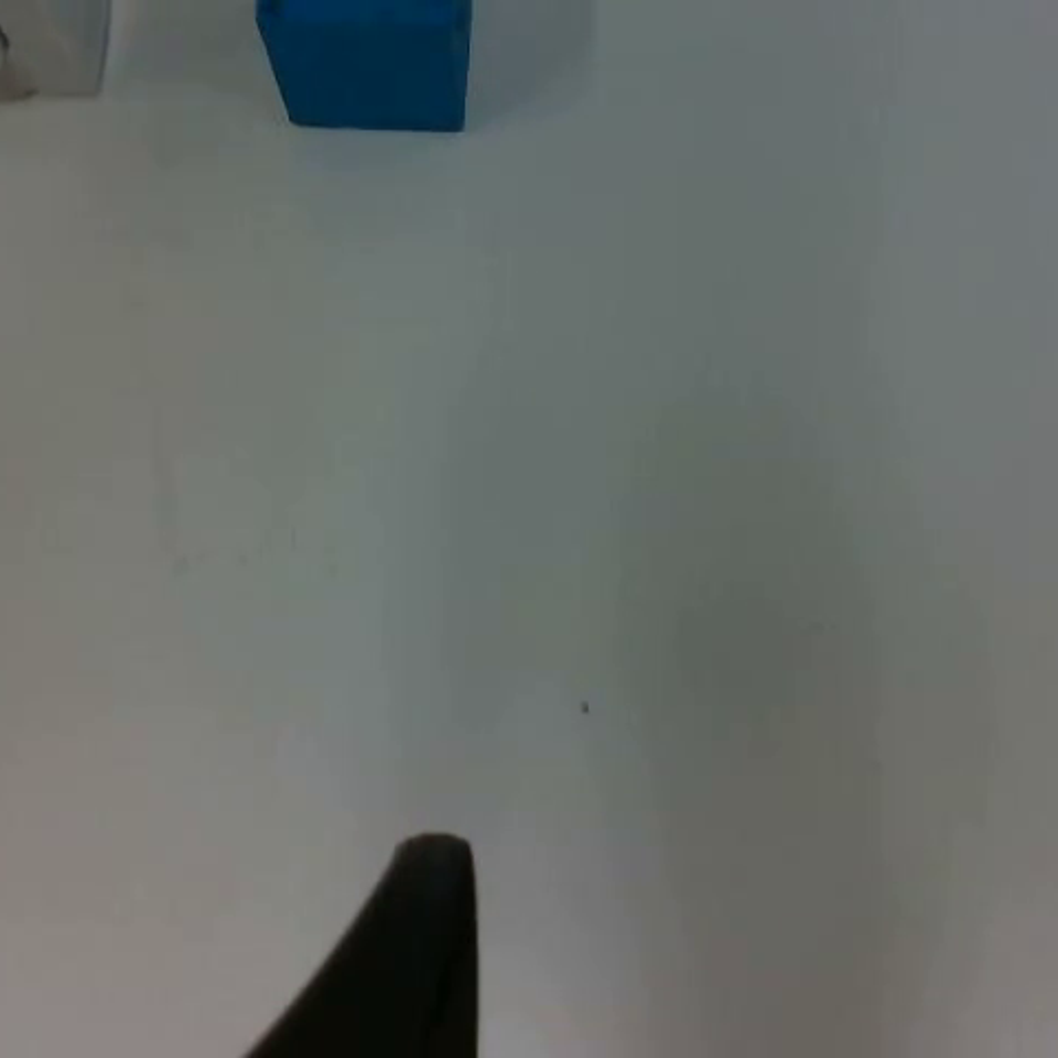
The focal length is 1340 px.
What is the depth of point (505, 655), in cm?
35.3
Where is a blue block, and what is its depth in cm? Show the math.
Pixel: (355, 65)
Edges: (272, 66), (468, 66)
Size in the image = 468 - 272 = 196 px
Real size: about 5.2 cm
Distance from the camera = focal length * real size / size in the image = 1340 * 5.2 / 196 = 35.6 cm
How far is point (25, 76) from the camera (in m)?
0.39
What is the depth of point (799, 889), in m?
0.34
